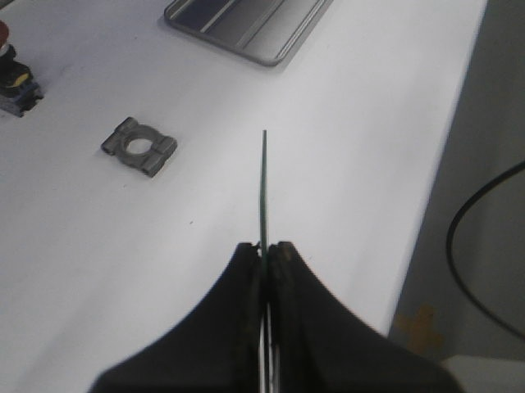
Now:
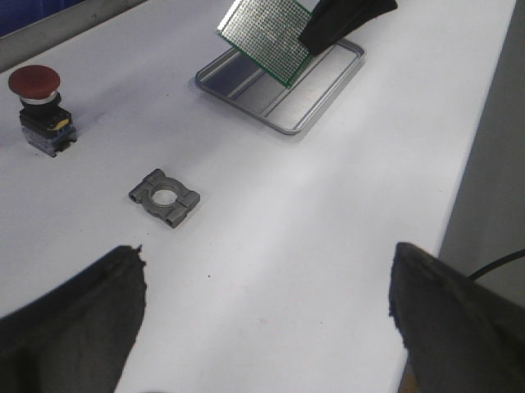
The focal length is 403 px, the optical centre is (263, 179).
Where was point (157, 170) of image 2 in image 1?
[129, 119]
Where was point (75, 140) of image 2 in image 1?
[41, 97]
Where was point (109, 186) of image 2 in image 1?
[81, 140]
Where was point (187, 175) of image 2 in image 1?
[162, 121]
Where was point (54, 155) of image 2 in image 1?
[21, 115]
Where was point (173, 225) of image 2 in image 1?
[150, 174]
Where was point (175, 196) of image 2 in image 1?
[151, 143]
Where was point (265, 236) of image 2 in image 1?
[248, 175]
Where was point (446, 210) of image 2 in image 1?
[445, 126]
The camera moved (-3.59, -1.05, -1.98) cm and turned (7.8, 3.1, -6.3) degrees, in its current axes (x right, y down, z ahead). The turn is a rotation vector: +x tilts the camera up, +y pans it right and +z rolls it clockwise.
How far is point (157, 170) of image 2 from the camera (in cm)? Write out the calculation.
Same point in image 1: (129, 119)
Lens distortion: small
Without the rotation = (129, 119) rotated by (-7.8, -3.1, 6.3) degrees = (111, 158)
Parallax in x = 111 - 157 = -46 px
Pixels from centre = 111 - 263 = -152 px
Depth = (focal length * move right - pixels from centre * move ahead) / parallax = (403 * (-3.59) - (-152) * (-1.98)) / (-46) = (-1446.77 - 300.96) / (-46) = -1747.73 / (-46) = 38.0 cm
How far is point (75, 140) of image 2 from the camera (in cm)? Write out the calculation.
Same point in image 1: (41, 97)
Lens distortion: small
Without the rotation = (41, 97) rotated by (-7.8, -3.1, 6.3) degrees = (25, 126)
Parallax in x = 25 - 75 = -50 px
Pixels from centre = 25 - 263 = -238 px
Depth = (focal length * move right - pixels from centre * move ahead) / parallax = (403 * (-3.59) - (-238) * (-1.98)) / (-50) = (-1446.77 - 471.24) / (-50) = -1918.01 / (-50) = 38.4 cm
